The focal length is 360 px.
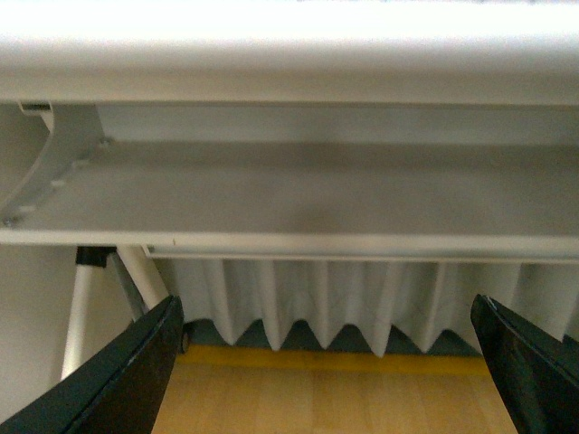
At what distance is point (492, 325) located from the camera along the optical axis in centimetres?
8.9

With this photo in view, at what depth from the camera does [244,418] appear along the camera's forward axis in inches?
28.24

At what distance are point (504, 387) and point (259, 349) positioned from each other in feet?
2.55

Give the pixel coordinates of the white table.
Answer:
(290,194)

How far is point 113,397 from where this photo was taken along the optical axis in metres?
0.07

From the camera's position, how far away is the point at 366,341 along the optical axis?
0.79m

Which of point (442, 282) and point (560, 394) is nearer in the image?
point (560, 394)

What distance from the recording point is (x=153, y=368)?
8.3cm

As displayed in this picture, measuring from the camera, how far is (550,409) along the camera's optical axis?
0.07 metres

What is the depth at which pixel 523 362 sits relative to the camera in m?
0.08

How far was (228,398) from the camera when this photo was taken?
0.75m

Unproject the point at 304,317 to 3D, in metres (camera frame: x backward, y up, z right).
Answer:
(-0.818, -0.216, 0.034)

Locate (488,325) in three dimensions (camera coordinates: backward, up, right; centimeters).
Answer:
(-9.1, -2.6, 5.0)

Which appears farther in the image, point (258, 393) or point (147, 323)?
point (258, 393)

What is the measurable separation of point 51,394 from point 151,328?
22mm

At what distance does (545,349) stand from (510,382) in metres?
0.01

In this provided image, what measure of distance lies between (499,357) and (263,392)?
75.7cm
